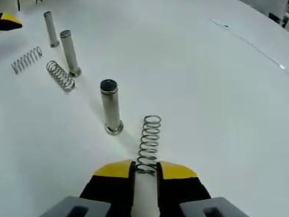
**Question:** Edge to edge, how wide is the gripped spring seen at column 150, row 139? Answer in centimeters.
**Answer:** 1.6 cm

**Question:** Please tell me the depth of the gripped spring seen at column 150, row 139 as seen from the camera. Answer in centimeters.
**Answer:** 14.0 cm

